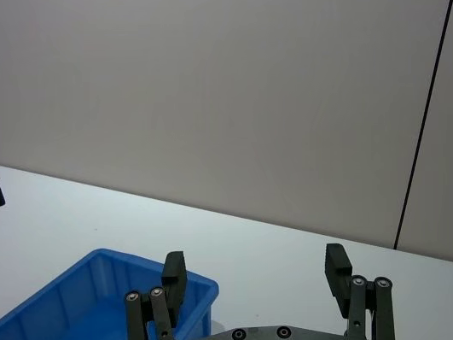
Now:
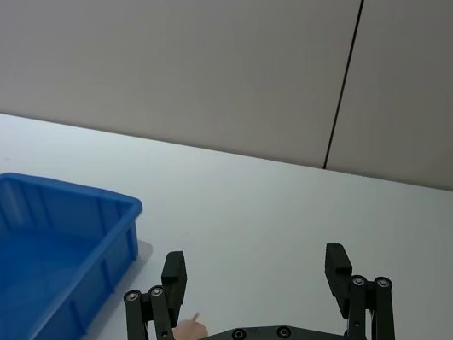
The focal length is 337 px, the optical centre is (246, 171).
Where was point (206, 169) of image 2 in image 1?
[274, 247]
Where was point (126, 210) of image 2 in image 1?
[204, 293]
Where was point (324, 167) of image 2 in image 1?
[395, 247]
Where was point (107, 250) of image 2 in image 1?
[188, 335]
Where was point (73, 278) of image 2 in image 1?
out of view
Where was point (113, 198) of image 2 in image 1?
[192, 280]
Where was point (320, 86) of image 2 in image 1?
[388, 169]
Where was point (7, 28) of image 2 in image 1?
[107, 117]
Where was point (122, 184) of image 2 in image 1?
[195, 259]
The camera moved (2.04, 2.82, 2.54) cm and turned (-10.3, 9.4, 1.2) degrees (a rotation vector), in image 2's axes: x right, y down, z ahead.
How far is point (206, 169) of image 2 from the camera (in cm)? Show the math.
Same point in image 1: (274, 247)
Lens distortion: small
Without the rotation = (274, 247) rotated by (10.3, -9.4, -1.2) degrees = (219, 185)
Disparity in y = 185 - 169 = 16 px
Pixels from centre = 185 - 171 = 14 px
Depth = (focal length · move down - pixels from centre · move ahead) / disparity = (337 · 2.82 - 14 · 2.54) / 16 = (950.34 - 35.56) / 16 = 914.78 / 16 = 57.2 cm
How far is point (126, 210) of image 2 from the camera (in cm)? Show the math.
Same point in image 1: (204, 293)
Lens distortion: small
Without the rotation = (204, 293) rotated by (10.3, -9.4, -1.2) degrees = (151, 232)
Disparity in x = 151 - 126 = 25 px
Pixels from centre = 151 - 246 = -95 px
Depth = (focal length · move right - pixels from centre · move ahead) / disparity = (337 · 2.04 - (-95) · 2.54) / 25 = (687.48 - (-241.3)) / 25 = 928.78 / 25 = 37.2 cm
